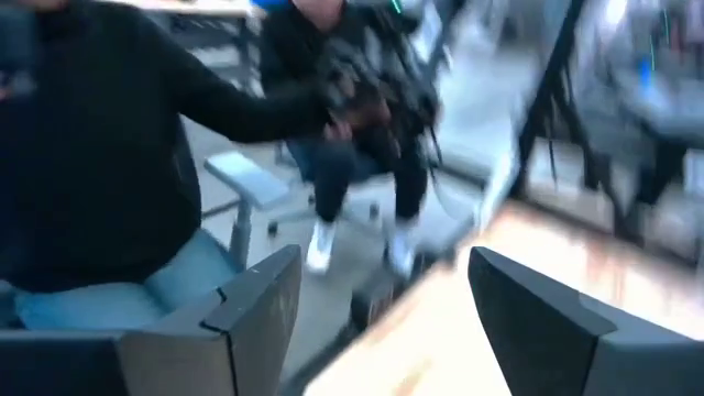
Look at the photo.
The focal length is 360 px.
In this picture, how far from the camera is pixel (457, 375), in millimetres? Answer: 386
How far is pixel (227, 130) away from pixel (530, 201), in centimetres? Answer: 61.8
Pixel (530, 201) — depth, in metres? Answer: 0.733
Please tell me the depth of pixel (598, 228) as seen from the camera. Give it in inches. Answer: 26.3
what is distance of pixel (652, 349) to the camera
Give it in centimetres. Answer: 4.9
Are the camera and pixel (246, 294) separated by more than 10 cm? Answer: No
